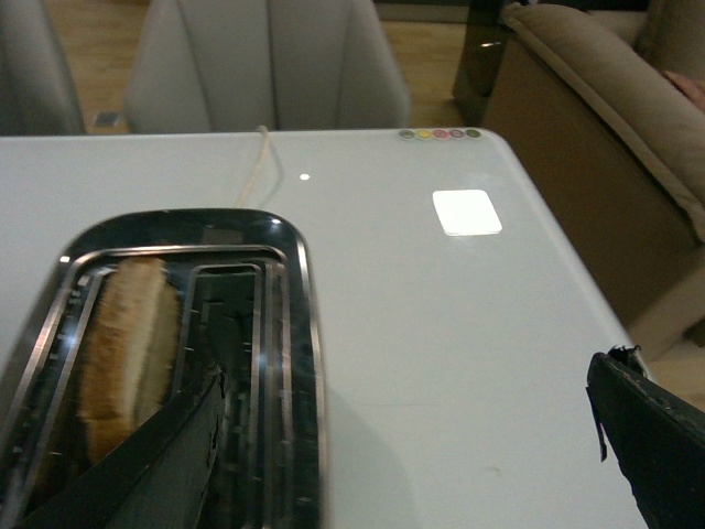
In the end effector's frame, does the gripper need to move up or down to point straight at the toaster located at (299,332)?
down

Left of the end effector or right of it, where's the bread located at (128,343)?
left

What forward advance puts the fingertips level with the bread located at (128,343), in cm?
roughly 7.0 centimeters

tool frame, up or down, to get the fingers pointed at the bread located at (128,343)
down

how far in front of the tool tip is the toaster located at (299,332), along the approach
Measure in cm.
roughly 11.0 centimeters

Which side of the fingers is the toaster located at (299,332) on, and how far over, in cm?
left: 3.7 centimeters

